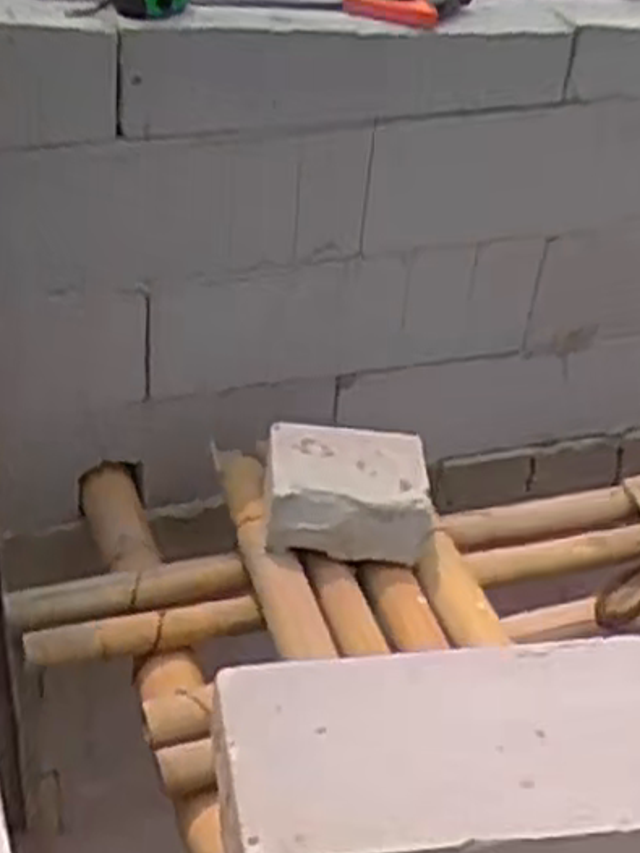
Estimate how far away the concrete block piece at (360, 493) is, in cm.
145.2
